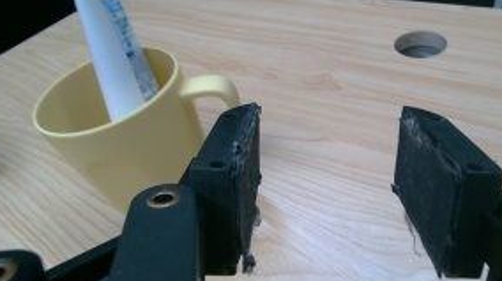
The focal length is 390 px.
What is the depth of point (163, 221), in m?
0.06
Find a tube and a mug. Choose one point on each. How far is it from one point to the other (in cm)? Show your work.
Tube: pixel (112, 39), depth ≈ 21.4 cm
Mug: pixel (122, 131), depth ≈ 20.6 cm
Gap in the image plane ≈ 5.2 cm
Depth gap = 21.4 - 20.6 = 0.8 cm
Total distance = √(gap in the image plane² + depth gap²) = √(5.2² + 0.8²) = 5.3 cm
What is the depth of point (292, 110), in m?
0.34
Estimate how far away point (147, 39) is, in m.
0.49
